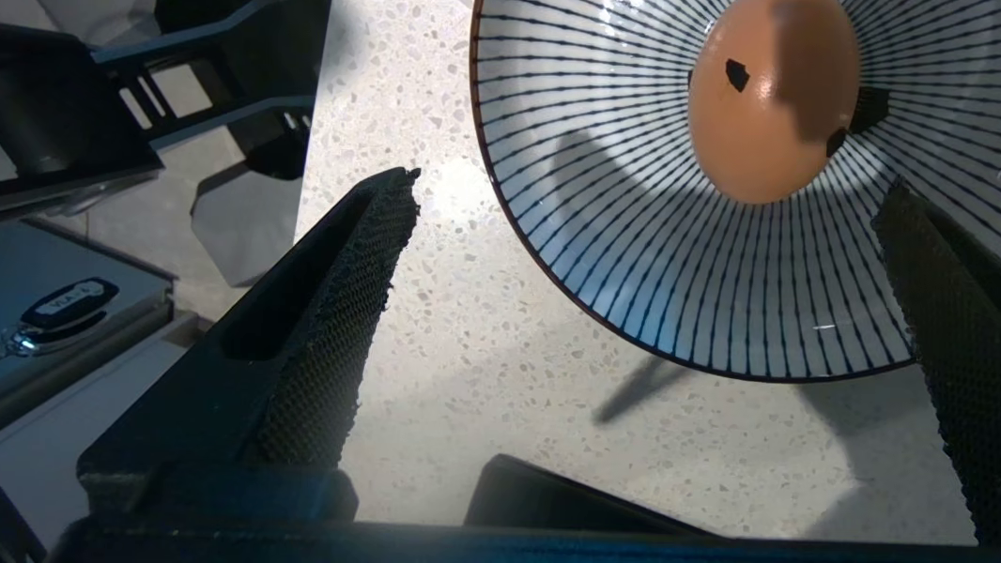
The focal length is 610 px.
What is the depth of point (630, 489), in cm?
25.5
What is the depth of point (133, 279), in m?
1.194
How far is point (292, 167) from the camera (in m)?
0.874
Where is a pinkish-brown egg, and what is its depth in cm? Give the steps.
Position in the image: (773, 90)
Opposite edges: (697, 58), (850, 124)
Size in pixels = sqrt((850 - 697)^2 + (124 - 58)^2) = 167 px
Physical size ≈ 4.1 cm
Distance = focal length * physical size / size in pixels = 610 * 4.1 / 167 = 15.0 cm
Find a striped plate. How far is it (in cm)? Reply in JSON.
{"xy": [567, 281], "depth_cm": 19.2}
